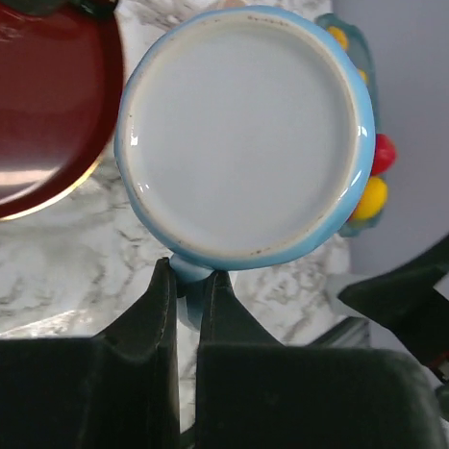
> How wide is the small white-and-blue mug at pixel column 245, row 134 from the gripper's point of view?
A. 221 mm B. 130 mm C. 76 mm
C
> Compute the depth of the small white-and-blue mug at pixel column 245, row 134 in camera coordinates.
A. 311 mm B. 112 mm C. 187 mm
B
